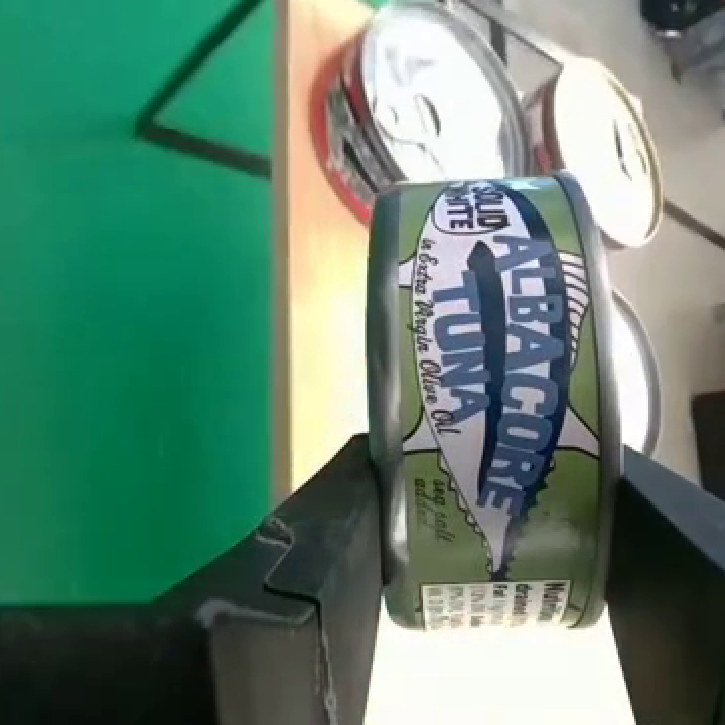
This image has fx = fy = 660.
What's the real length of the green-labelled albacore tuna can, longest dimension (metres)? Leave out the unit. 0.068
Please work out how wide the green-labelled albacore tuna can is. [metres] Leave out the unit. 0.033
